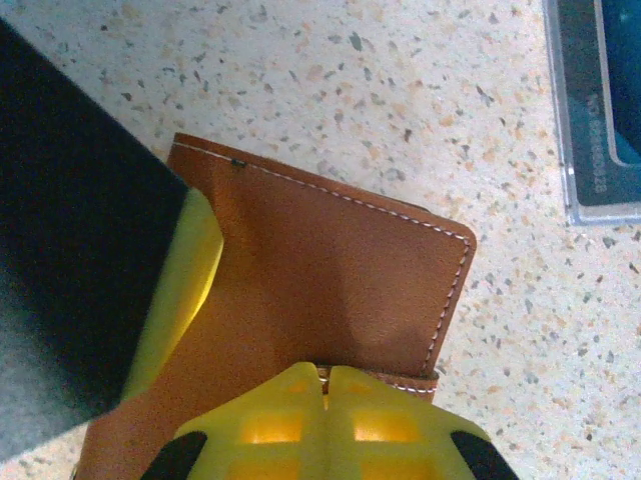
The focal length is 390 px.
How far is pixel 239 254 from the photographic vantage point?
0.099m

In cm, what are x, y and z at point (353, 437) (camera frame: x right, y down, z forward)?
(0.5, 3.1, 6.2)

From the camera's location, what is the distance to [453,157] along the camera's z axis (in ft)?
0.372

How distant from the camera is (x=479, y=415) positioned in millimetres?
117

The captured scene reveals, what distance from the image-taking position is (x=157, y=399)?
0.325 feet

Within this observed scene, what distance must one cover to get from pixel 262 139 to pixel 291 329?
0.169 feet

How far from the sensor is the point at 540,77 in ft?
0.379

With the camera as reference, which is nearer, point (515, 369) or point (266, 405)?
point (266, 405)

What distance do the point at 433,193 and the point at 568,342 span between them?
63 millimetres

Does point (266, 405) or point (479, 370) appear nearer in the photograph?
point (266, 405)

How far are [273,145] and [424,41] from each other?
0.053 meters

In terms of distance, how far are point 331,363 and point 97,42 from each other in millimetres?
104

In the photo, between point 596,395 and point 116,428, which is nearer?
point 116,428

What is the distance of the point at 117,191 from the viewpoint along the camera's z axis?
0.164ft

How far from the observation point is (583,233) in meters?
0.119

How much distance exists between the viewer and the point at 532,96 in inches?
4.55

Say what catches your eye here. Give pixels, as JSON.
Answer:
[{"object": "leather strap", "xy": [386, 377]}]

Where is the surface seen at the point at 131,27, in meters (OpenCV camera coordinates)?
(-0.050, -0.057, 0.102)
